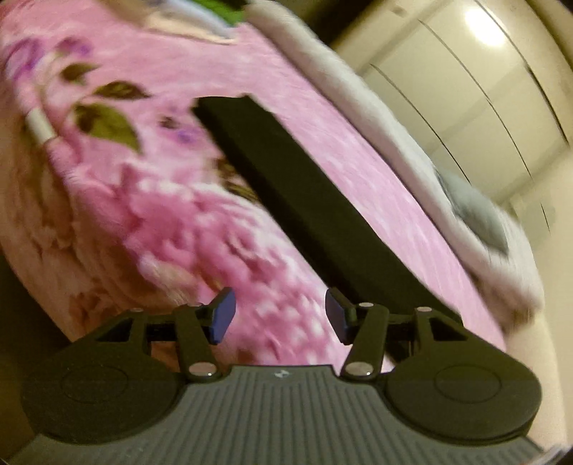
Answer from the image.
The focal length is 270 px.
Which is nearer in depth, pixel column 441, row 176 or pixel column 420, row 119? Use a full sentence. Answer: Comparing pixel column 441, row 176 and pixel column 420, row 119, the smaller distance from the camera belongs to pixel column 441, row 176.
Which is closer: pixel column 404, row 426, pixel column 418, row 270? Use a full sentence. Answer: Looking at pixel column 404, row 426 and pixel column 418, row 270, the camera sits closer to pixel column 404, row 426.
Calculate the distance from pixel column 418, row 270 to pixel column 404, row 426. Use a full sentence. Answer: Measured in 3D, the distance from pixel column 418, row 270 to pixel column 404, row 426 is 514 millimeters.
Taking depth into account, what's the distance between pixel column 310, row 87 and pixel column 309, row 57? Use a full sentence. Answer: Measured in 3D, the distance from pixel column 310, row 87 to pixel column 309, row 57 is 151 millimeters.
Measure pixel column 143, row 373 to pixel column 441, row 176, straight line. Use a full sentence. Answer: The distance from pixel column 143, row 373 to pixel column 441, row 176 is 1140 millimeters.
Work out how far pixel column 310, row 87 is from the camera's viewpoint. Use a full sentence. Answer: The estimated depth of pixel column 310, row 87 from the camera is 708 millimeters.
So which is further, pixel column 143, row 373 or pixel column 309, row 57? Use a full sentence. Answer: Of pixel column 143, row 373 and pixel column 309, row 57, the one with the larger depth is pixel column 309, row 57.
